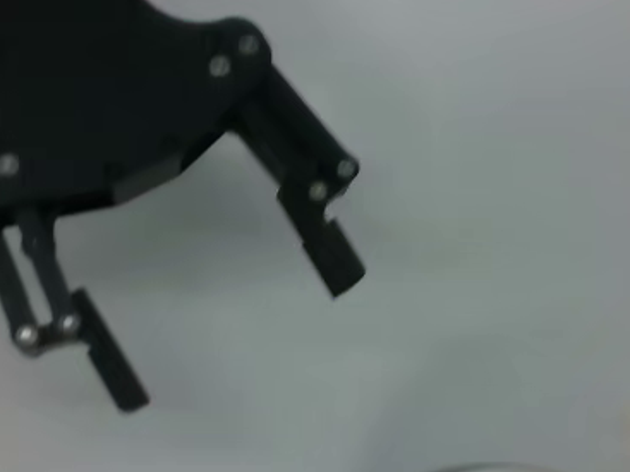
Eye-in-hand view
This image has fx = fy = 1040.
Tell which is farther away: the surface at column 54, row 67 or the surface at column 160, row 284. surface at column 160, row 284
closer one? the surface at column 26, row 363 / the surface at column 74, row 198 surface at column 74, row 198
What depth would a depth sensor at the camera report for the surface at column 416, row 440? Measure in centimetres. Roughly is fine. Number only. 34
In this picture, how far from the camera is the surface at column 545, row 115? Measure in centimetres. Roughly is fine. Number only. 38
How far away does the surface at column 620, row 426 sit from the point where this was shot? Measure in centimetres. Roughly is fine. Number only. 34
